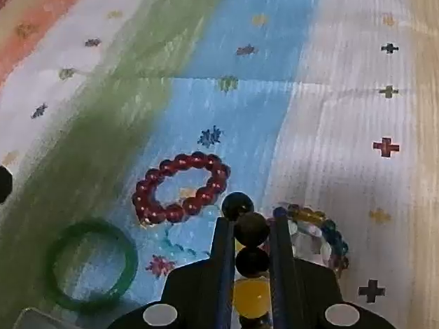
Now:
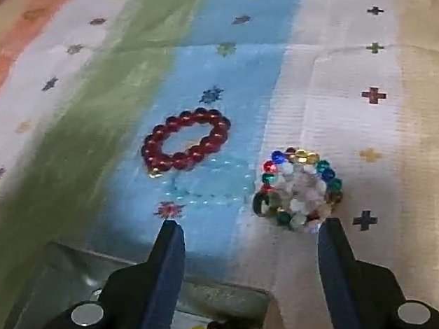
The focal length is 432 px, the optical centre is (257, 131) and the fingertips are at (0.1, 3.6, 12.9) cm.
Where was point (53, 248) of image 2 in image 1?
[36, 301]
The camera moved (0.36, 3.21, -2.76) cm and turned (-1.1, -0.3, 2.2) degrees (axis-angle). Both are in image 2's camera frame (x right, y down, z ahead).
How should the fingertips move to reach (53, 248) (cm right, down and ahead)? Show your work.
In image 1: (36, 301)
Lens distortion: too large to triangulate
Estimated depth ≈ 22.5 cm
Right of the camera ≈ -11.9 cm
Down from the camera ≈ 6.8 cm
From the fingertips = (right, down, depth) - fingertips = (-11.9, 6.8, 22.5) - (0.1, 3.6, 12.9) = (-12.0, 3.2, 9.6) cm
If I closed now, would that point be between the fingertips? no
